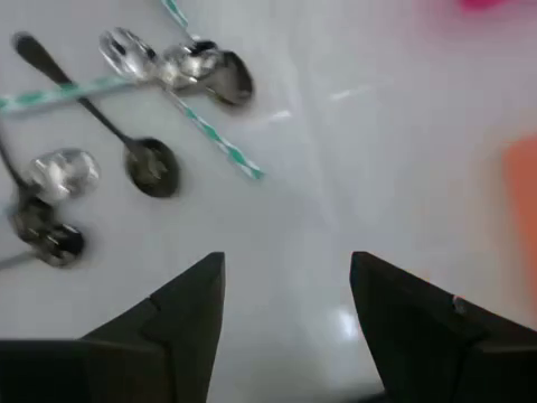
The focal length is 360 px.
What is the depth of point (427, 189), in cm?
32.2
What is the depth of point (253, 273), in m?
0.33
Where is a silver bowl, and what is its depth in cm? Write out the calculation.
Location: (63, 174)
Opposite edges: (37, 187), (93, 159)
Size in the image = sqrt((93 - 37)^2 + (187 - 159)^2) = 63 px
True size: about 5.4 cm
Depth = focal length * true size / size in the image = 360 * 5.4 / 63 = 30.9 cm
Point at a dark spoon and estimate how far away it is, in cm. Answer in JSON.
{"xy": [152, 168], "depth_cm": 30.0}
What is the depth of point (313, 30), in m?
0.32
